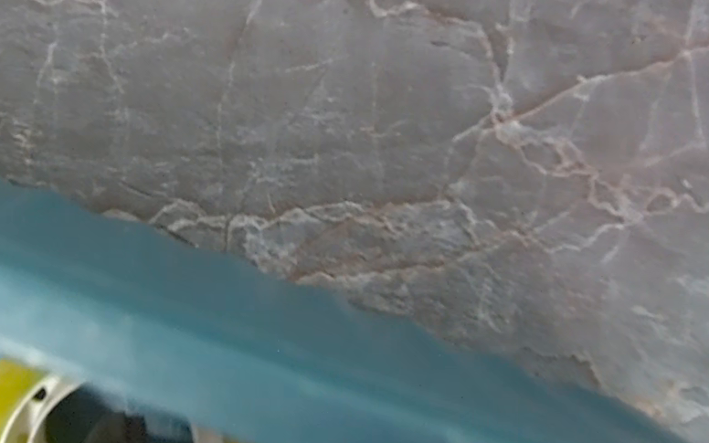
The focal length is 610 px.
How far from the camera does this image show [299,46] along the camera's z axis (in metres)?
0.106

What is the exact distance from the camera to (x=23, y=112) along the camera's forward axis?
3.81 inches

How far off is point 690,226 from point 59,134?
0.377ft

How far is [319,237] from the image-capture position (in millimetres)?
114

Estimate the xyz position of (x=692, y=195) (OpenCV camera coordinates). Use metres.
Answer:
(0.059, -0.006, 0.129)

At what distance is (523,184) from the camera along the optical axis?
0.121 m

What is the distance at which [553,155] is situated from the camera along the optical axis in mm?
121

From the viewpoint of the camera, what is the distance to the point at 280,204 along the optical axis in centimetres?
11.1

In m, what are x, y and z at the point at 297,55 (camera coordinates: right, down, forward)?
(-0.010, -0.027, 0.106)

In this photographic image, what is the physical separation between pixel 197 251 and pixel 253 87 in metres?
0.029

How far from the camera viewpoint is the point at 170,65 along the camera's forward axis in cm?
10.1

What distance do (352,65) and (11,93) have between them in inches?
2.39

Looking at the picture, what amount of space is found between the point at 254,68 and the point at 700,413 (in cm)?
10.2

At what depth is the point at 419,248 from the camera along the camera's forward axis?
119 mm

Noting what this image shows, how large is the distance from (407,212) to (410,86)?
21 mm

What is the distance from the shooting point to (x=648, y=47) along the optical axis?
121 mm

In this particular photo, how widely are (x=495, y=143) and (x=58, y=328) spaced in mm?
91

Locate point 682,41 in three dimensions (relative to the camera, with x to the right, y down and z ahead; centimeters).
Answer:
(5.6, -3.1, 12.2)

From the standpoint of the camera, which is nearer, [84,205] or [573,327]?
[84,205]
